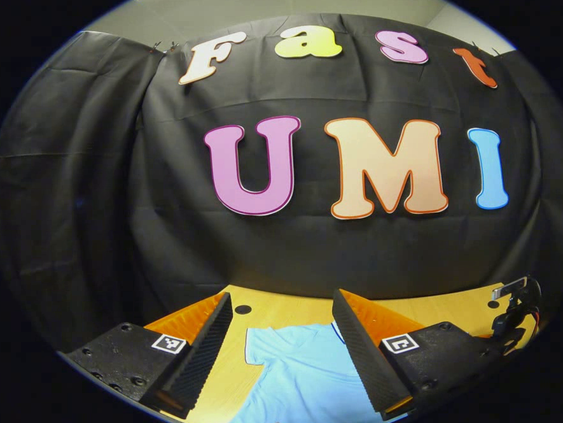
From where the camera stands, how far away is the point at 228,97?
1.709ft

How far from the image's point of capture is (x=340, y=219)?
49.9 centimetres

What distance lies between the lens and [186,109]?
567 mm

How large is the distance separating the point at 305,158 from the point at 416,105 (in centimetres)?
37.9

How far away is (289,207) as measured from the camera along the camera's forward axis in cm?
52.6

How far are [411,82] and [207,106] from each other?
650mm

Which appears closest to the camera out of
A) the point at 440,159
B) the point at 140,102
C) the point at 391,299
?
the point at 440,159

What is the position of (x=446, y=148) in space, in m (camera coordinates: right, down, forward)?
(0.442, -0.189, 0.384)

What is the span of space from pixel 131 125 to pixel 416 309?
125.4 cm

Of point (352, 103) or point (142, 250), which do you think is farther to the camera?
point (142, 250)

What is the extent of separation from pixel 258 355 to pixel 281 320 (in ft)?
0.50

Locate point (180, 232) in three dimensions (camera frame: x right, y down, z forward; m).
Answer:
(-0.356, 0.087, 0.654)

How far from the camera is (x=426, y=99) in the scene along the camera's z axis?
38.5 cm

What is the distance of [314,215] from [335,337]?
36.1cm

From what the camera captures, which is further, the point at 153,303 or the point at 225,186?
the point at 153,303

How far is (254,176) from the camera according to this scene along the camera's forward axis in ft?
1.76

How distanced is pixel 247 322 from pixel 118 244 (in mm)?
582

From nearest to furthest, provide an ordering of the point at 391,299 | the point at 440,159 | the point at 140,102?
1. the point at 440,159
2. the point at 391,299
3. the point at 140,102

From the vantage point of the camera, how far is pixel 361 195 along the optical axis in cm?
47.1

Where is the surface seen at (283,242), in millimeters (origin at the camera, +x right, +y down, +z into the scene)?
(5, 97, 556)

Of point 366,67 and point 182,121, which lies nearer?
point 366,67

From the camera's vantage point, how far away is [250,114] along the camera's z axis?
0.51m

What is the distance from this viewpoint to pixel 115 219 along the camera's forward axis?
0.58 meters
